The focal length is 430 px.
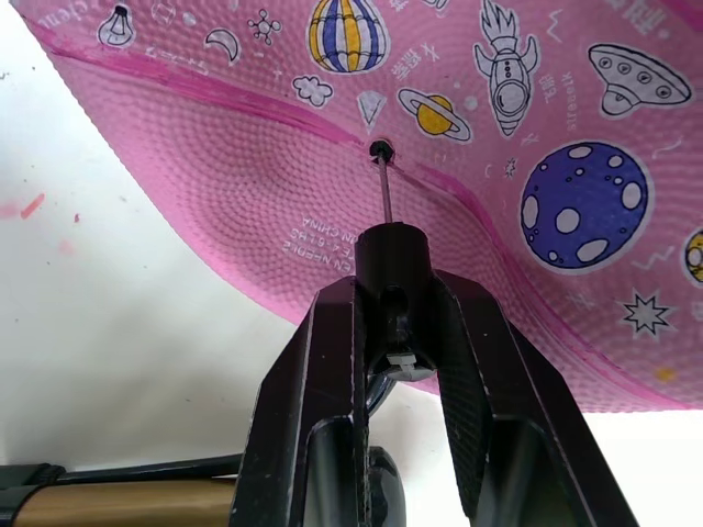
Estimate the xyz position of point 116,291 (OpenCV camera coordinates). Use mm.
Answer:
(-109, 15, 199)

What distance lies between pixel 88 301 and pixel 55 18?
14.4cm

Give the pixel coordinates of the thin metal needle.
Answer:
(385,187)

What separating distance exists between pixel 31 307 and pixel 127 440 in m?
0.079

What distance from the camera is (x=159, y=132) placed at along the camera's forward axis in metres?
0.107

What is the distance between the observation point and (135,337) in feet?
0.660

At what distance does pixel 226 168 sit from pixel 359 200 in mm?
37

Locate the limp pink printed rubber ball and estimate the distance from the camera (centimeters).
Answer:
(461,165), 11.4 centimeters

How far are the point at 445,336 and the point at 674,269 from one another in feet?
0.140

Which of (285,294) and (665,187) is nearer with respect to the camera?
(665,187)

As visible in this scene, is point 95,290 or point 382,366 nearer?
point 382,366

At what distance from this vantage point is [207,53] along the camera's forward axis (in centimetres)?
10.2

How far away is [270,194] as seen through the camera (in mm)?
120

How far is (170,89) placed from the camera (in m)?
0.104

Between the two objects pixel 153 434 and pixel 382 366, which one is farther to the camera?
pixel 153 434

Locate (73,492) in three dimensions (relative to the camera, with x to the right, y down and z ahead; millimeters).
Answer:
(-113, 94, 172)

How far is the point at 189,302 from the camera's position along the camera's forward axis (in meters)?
0.197

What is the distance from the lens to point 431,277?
0.318 feet

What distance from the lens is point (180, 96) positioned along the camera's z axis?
0.344ft
